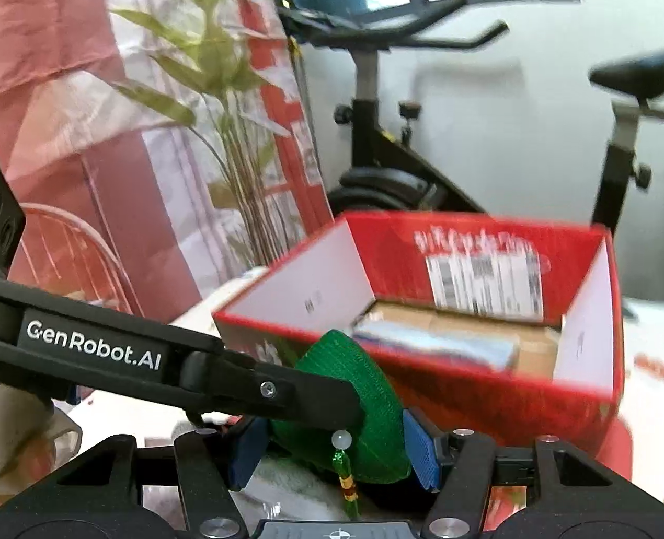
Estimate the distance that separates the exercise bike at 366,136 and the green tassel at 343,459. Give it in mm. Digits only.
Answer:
860
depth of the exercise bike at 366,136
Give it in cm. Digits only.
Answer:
89.8
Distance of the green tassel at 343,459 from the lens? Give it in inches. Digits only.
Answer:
5.4
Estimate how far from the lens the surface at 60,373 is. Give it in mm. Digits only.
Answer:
72
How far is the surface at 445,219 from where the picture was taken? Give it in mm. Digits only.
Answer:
399
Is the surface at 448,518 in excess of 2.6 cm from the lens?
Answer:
Yes.
